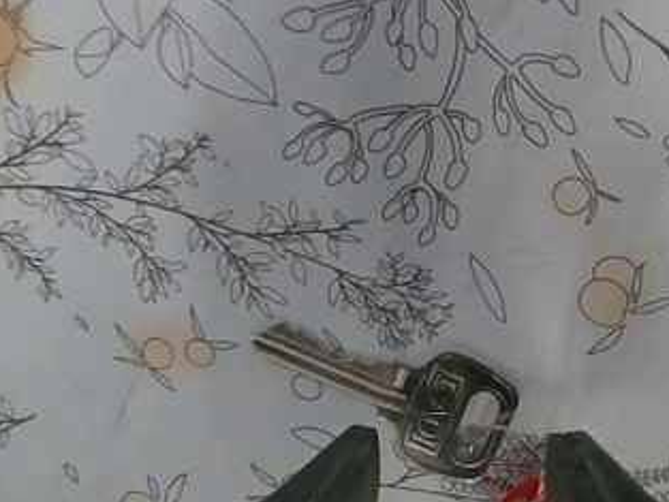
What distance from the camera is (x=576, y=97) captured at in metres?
0.144

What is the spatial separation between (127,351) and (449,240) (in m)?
0.071

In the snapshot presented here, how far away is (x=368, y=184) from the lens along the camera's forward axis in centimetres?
15.7

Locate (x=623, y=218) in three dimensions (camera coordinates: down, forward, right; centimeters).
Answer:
(-0.6, 14.5, 5.2)

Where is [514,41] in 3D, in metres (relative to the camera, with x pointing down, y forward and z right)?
(-0.036, 0.146, 0.031)

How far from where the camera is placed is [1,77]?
175 mm

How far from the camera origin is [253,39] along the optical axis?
15.9cm

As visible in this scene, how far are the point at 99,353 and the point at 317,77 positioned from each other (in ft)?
0.237

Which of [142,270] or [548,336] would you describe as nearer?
[548,336]

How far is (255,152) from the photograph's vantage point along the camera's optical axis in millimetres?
163

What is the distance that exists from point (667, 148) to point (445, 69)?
0.136ft

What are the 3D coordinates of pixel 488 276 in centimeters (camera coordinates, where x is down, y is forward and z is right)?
(0.5, 15.3, 2.9)

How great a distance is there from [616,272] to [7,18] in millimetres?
123

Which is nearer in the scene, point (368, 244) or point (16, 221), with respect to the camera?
point (368, 244)

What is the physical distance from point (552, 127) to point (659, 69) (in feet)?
0.067

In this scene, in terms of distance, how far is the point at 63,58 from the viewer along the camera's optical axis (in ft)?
0.559

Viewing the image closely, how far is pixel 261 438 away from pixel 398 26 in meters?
0.085

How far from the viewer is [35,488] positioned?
0.189 metres

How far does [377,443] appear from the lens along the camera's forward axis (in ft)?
0.532

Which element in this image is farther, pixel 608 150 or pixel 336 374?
pixel 336 374

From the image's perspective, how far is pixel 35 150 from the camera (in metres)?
0.175
